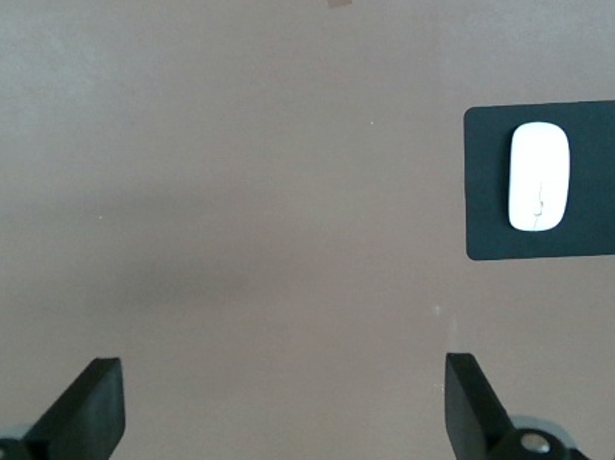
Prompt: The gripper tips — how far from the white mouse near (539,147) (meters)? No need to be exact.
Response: 0.45 m

